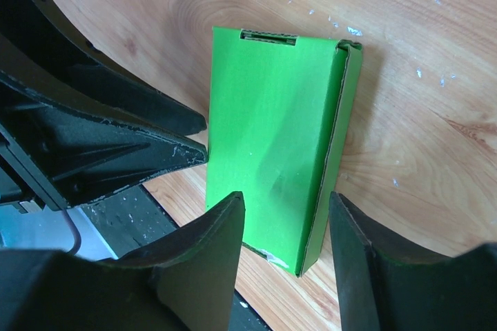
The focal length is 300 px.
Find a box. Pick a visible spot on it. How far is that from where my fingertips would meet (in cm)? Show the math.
Where the fingertips would meet: at (274, 199), depth: about 14.9 cm
Box: at (286, 75), depth: about 14.2 cm
Forward = object depth - fingertip depth = 14.2 - 14.9 = -0.7 cm
Right of the fingertips: about 0.6 cm
Down from the fingertips: about -6.0 cm
Straight-line distance = sqrt(forward^2 + right^2 + down^2) = sqrt((-0.7)^2 + 0.6^2 + (-6.0)^2) = 6.1 cm
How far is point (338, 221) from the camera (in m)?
0.11
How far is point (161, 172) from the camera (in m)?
0.18
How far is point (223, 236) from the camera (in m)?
0.10
